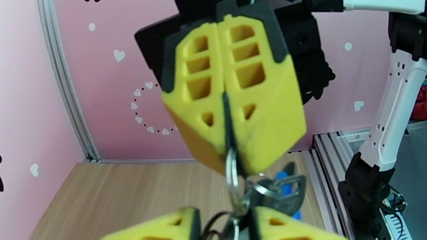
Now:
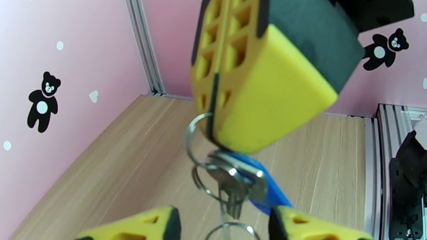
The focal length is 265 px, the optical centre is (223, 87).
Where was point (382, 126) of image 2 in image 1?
[321, 155]
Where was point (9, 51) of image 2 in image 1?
out of view
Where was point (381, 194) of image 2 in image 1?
[337, 214]
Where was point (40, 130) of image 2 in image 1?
out of view
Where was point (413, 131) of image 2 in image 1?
[358, 153]
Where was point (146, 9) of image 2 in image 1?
[72, 74]
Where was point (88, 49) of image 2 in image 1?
[22, 121]
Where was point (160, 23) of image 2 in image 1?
[87, 88]
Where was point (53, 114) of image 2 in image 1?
[0, 192]
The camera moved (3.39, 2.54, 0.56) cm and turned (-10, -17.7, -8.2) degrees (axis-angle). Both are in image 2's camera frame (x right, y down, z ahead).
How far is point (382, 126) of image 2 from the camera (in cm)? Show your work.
In image 1: (321, 155)
Lens distortion: too large to triangulate
Estimated depth: about 57.1 cm
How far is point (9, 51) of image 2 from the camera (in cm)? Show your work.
In image 1: out of view, so can't triangulate
Estimated depth: about 42.8 cm
